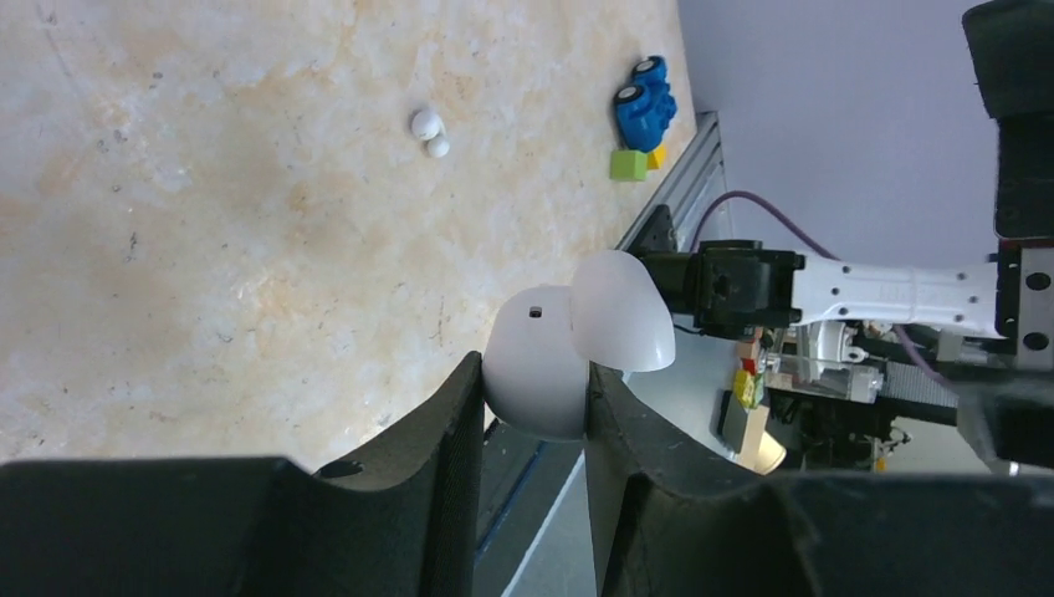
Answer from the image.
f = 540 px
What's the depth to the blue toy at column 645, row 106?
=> 19.3 in.
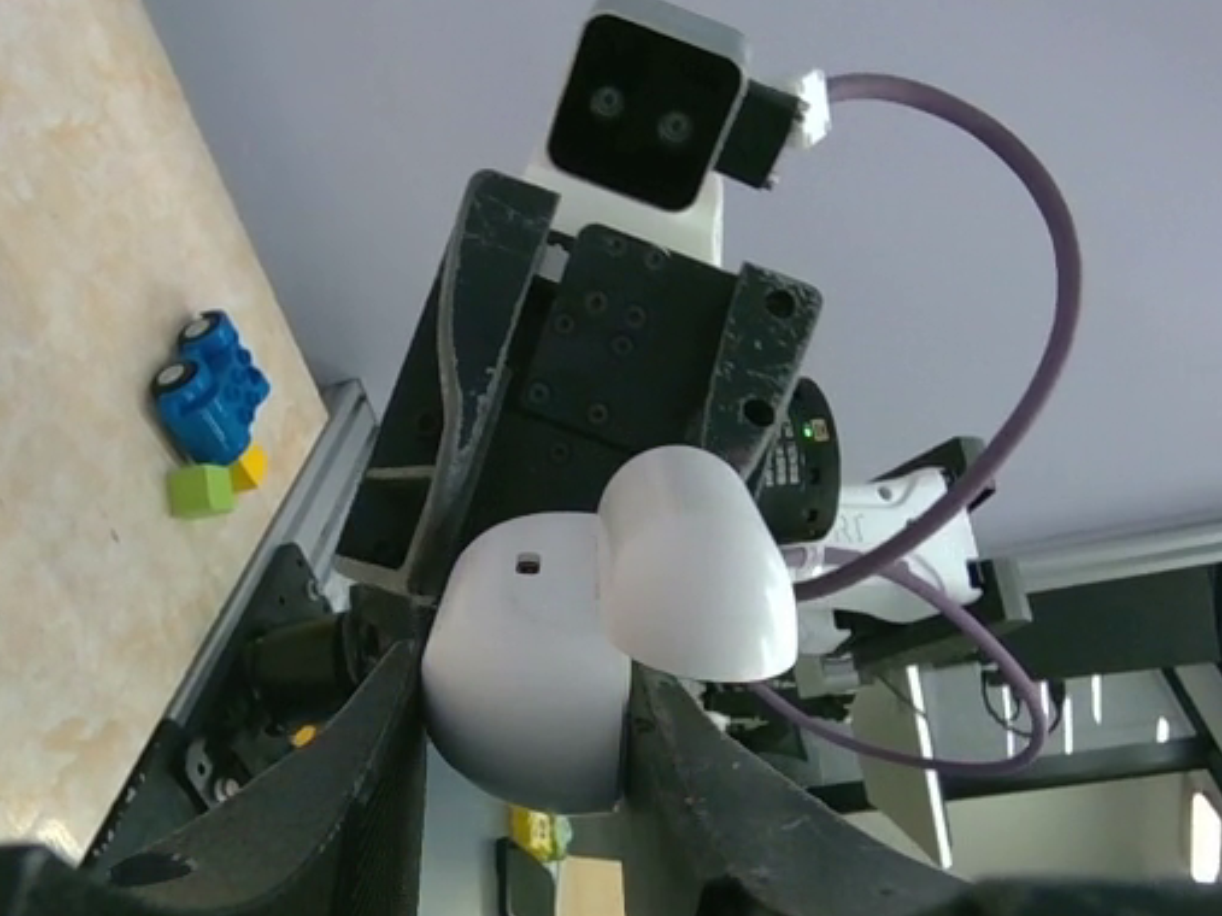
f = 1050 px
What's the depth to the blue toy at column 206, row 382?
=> 22.6 in.
